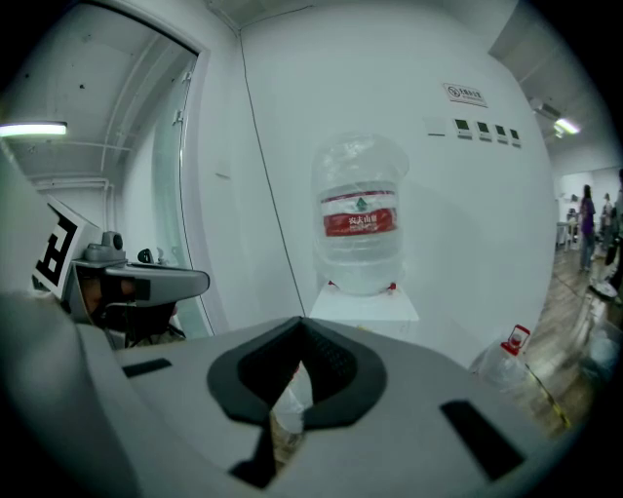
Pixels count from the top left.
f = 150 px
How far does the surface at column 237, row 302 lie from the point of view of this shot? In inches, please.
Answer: 26.0 in
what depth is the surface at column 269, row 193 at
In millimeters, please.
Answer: 626 mm
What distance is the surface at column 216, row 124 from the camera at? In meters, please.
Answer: 0.543 m
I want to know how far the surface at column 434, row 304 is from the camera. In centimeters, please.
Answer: 51.0 cm
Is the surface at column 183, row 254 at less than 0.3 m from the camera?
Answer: no
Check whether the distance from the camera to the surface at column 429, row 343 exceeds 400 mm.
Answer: yes
